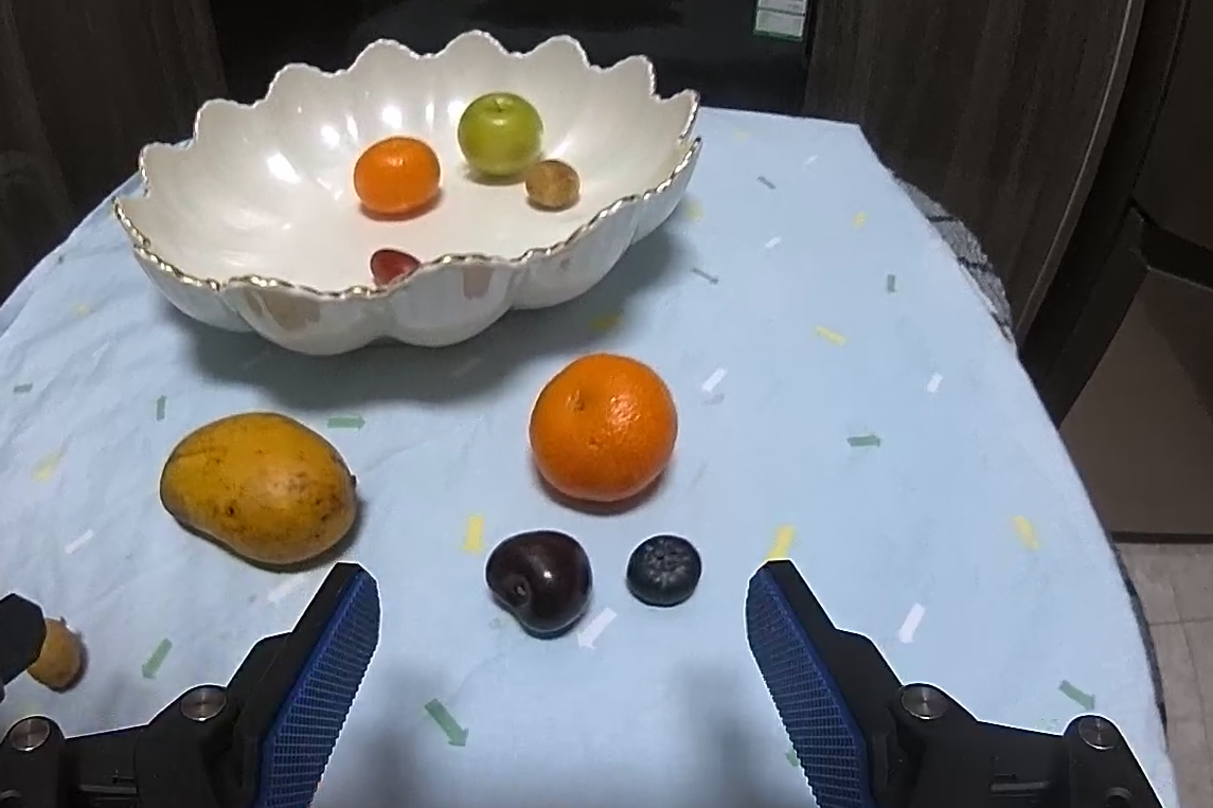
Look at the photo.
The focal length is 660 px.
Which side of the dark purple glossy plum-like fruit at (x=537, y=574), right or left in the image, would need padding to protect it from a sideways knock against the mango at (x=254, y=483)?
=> left
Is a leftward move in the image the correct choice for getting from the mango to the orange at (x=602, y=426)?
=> no
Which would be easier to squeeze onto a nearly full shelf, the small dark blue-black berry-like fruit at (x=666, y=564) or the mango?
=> the small dark blue-black berry-like fruit
